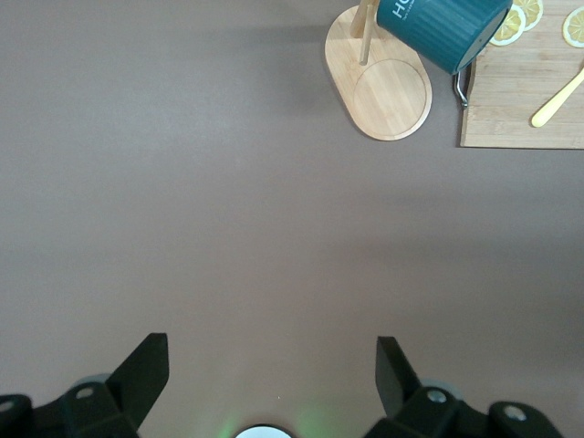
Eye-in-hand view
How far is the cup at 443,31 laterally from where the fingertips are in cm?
right 14.5 cm
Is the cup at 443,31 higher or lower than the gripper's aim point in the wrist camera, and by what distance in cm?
up 22.2 cm
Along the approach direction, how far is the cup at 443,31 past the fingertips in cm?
approximately 17.5 cm
